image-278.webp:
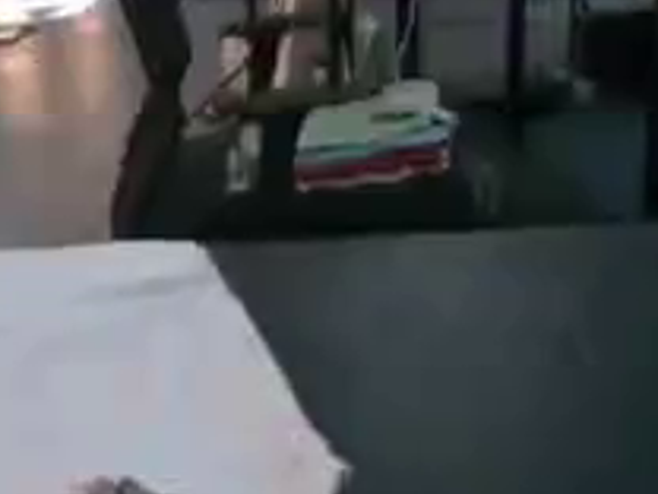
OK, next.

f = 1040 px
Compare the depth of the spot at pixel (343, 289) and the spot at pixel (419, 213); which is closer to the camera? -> the spot at pixel (343, 289)
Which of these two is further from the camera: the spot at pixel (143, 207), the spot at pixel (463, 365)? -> the spot at pixel (143, 207)
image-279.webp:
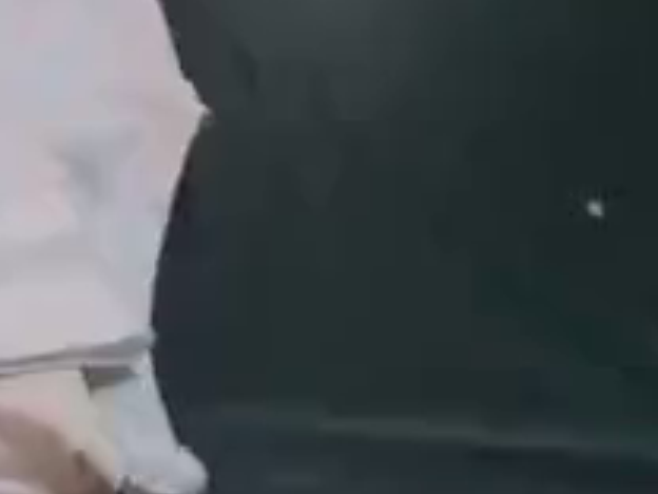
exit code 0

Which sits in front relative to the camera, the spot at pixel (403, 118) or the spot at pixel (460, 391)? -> the spot at pixel (460, 391)
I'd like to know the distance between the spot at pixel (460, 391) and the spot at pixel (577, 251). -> 3.2 inches
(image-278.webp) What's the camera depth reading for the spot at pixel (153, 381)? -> 14.9 inches
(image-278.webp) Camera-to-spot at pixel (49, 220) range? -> 114.6 inches
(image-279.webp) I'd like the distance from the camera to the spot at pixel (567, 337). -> 13.2 inches
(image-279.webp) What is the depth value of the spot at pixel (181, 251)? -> 12.9 inches
